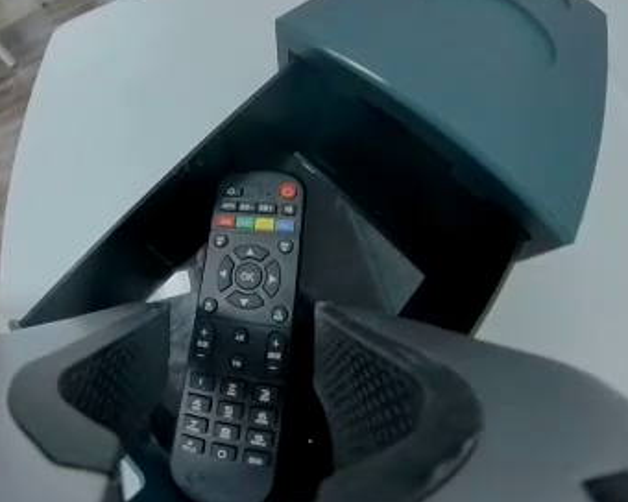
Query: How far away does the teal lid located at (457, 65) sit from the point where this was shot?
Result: The distance between the lens and the teal lid located at (457, 65) is 0.10 meters.
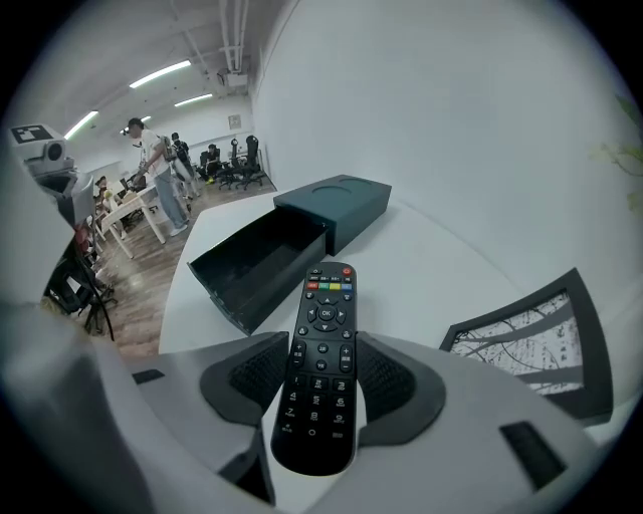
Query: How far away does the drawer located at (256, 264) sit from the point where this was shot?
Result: The distance between the lens and the drawer located at (256, 264) is 0.24 meters.
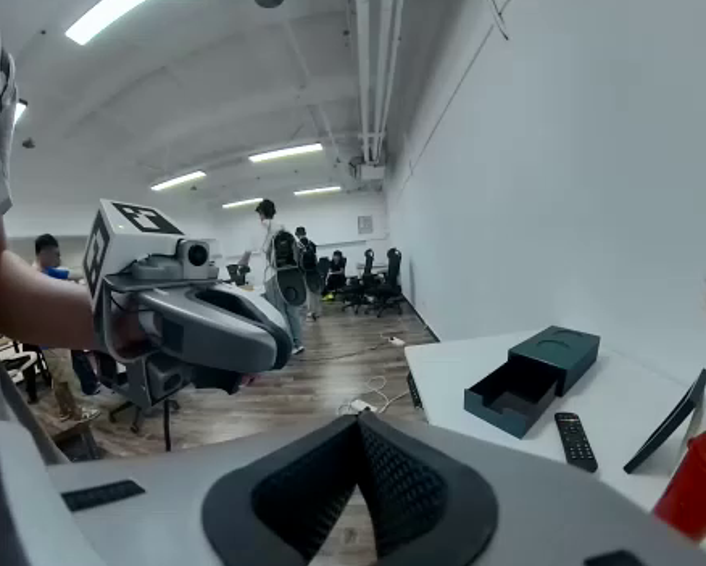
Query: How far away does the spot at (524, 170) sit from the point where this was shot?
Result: The distance between the lens and the spot at (524, 170) is 0.90 meters.
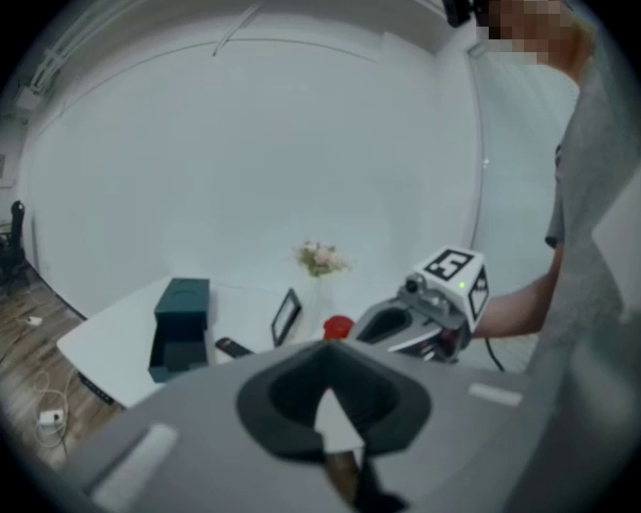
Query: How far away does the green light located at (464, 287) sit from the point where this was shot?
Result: The distance between the lens and the green light located at (464, 287) is 0.12 meters.
